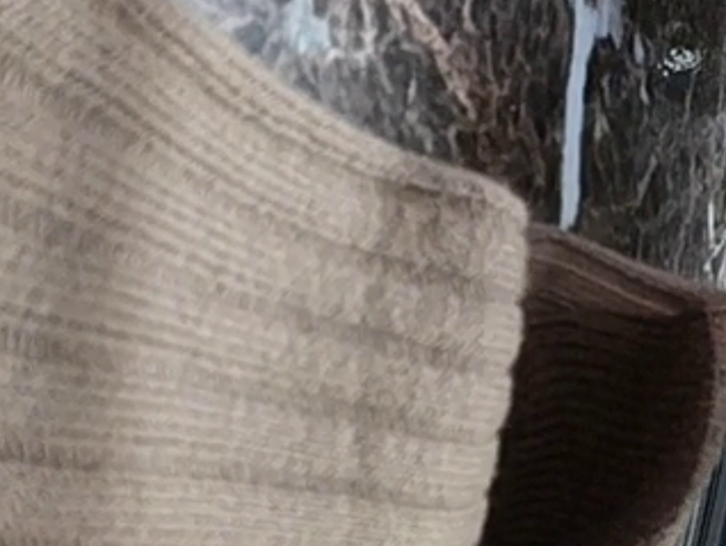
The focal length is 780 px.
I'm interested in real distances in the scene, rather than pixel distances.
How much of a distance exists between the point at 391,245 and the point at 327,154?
11 millimetres

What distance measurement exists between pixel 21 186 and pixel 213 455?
0.082 feet

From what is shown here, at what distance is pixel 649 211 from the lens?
127mm

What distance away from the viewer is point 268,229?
0.060 meters

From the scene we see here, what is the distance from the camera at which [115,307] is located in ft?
0.165

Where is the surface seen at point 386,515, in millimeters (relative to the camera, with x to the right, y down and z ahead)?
(2, 22, 69)

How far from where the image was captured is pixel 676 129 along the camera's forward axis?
0.134 m

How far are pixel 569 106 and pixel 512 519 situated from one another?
55mm

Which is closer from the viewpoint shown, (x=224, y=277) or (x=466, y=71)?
(x=224, y=277)

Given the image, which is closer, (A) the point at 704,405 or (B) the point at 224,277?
(B) the point at 224,277

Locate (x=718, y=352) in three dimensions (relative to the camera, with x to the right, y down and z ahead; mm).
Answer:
(47, 10, 96)

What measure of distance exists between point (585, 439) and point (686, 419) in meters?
0.014

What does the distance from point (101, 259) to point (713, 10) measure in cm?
14.1

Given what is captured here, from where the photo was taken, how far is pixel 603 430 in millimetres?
97

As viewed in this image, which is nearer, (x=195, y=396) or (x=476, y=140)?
(x=195, y=396)

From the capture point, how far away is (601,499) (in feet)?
0.315

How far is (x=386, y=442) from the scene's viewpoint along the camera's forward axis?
2.71 inches

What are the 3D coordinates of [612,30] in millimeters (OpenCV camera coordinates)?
(36, -36, 109)

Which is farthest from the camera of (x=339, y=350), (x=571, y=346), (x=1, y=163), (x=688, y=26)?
(x=688, y=26)

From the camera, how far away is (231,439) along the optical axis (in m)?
0.059

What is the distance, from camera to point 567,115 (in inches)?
3.94

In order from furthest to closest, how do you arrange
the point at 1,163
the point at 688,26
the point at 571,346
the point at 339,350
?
the point at 688,26 → the point at 571,346 → the point at 339,350 → the point at 1,163
